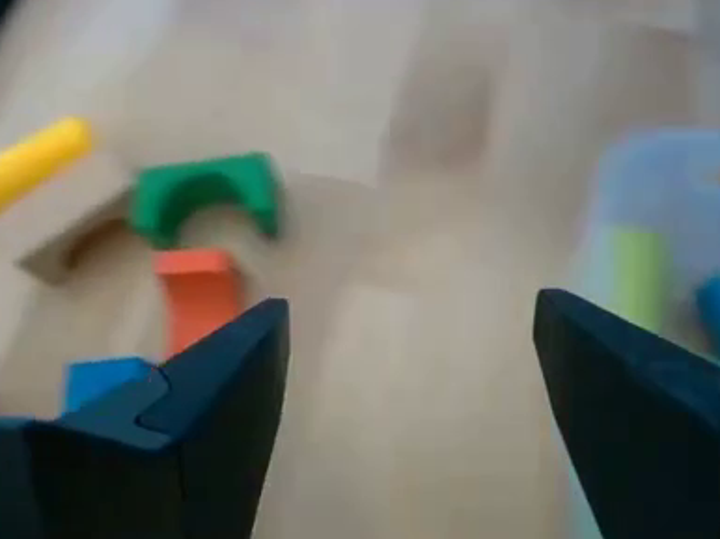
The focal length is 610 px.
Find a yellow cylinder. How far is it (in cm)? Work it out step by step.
Location: (25, 163)
Endpoints: (15, 142), (41, 181)
Span in pixels = √((41 − 15)² + (181 − 142)²) = 47 px
True span ≈ 2.3 cm
Distance = focal length × true span / span in pixels = 610 × 2.3 / 47 = 29.9 cm
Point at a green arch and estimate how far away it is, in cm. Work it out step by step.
Location: (204, 193)
Endpoints: (129, 208), (280, 193)
Span in pixels = √((280 − 129)² + (208 − 193)²) = 152 px
True span ≈ 6.6 cm
Distance = focal length × true span / span in pixels = 610 × 6.6 / 152 = 26.5 cm
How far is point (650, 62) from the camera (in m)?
0.302
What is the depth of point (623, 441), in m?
0.076
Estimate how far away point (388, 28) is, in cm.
32.8
